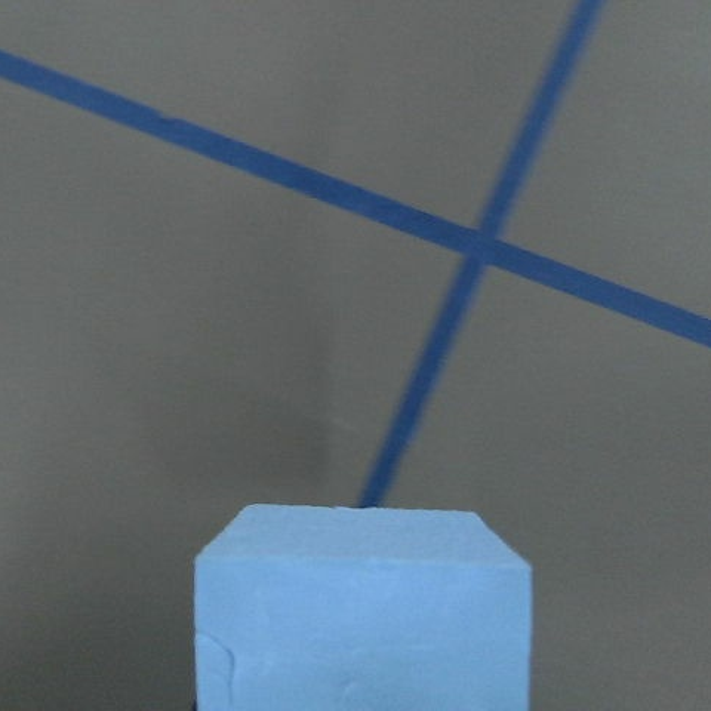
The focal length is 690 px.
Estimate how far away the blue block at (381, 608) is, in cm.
13.3
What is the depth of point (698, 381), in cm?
26.3
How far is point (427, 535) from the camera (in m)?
0.150
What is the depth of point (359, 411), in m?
0.264
